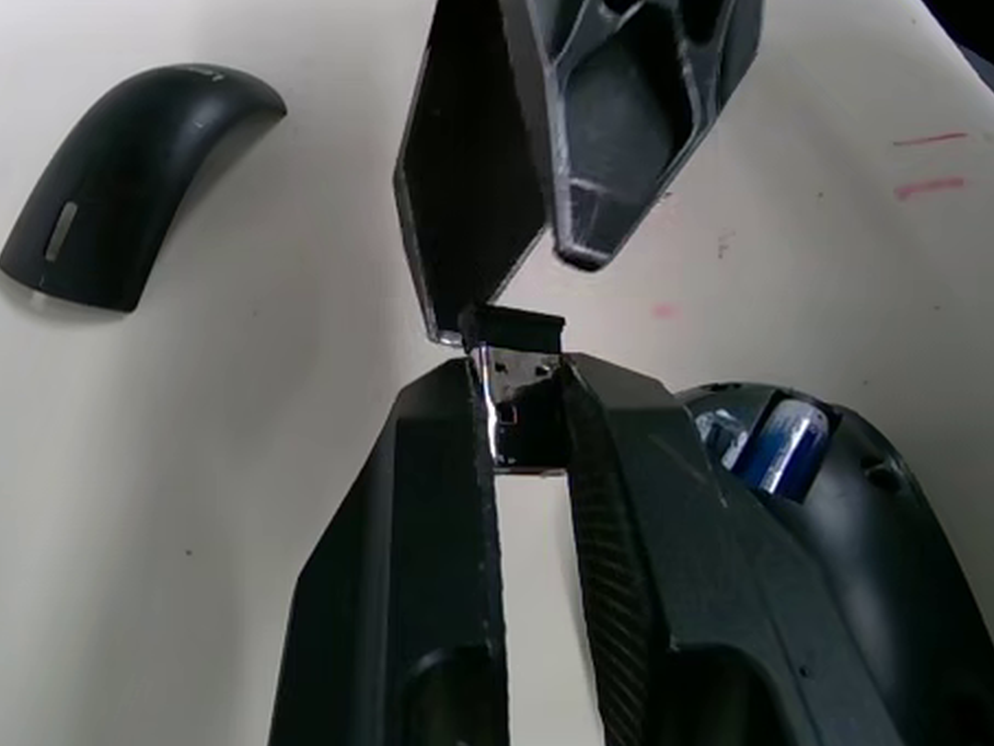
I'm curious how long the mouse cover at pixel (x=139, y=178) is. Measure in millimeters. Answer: 96mm.
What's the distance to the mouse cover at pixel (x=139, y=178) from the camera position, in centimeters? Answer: 27.0cm.
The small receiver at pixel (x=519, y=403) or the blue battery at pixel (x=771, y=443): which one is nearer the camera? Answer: The small receiver.
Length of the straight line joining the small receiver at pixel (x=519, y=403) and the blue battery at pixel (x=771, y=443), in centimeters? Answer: 10.7cm.
